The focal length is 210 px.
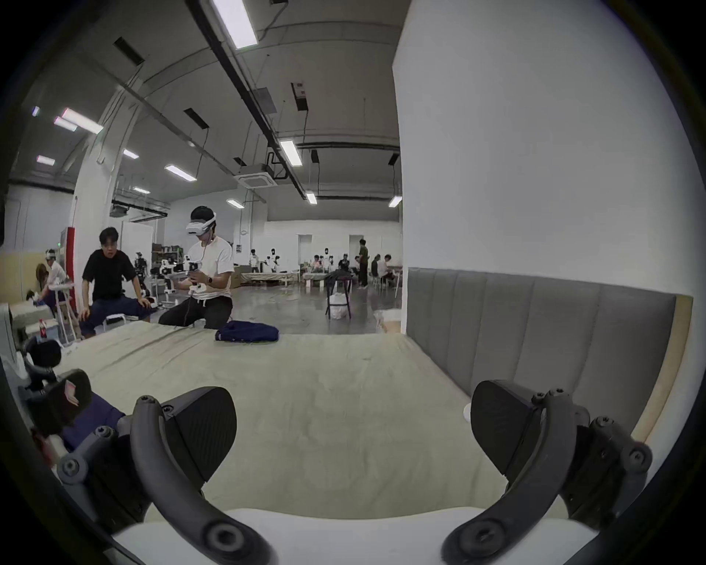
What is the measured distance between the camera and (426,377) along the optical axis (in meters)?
0.667

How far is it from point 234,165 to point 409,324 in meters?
9.144

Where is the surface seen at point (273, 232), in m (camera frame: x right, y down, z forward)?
(-3.259, -2.088, 8.049)

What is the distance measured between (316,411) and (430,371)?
0.441m

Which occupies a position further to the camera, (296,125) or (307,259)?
(307,259)

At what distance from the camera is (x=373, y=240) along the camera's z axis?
8.478 metres

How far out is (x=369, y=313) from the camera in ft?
12.301

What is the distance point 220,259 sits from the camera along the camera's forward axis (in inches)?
53.20

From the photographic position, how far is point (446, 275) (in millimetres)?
709

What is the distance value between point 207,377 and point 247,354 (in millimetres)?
238

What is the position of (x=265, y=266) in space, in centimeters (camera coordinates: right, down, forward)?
(-357.2, -69.6, 806.5)

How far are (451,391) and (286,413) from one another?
1.634ft

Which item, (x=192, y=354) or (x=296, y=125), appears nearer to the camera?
(x=192, y=354)

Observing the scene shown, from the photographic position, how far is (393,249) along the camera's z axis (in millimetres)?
8562

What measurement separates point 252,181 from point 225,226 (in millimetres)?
4030

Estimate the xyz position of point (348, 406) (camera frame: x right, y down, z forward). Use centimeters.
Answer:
(-1.2, 34.5, 52.1)

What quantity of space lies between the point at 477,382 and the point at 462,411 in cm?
9.2

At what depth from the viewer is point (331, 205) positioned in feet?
27.220

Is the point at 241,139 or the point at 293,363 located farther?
the point at 241,139

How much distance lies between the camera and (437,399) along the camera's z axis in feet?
1.741

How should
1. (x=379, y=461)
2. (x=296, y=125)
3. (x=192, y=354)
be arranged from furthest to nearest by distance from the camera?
(x=296, y=125), (x=192, y=354), (x=379, y=461)

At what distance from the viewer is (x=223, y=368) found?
2.147 feet

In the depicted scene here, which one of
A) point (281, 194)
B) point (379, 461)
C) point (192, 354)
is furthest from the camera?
point (281, 194)
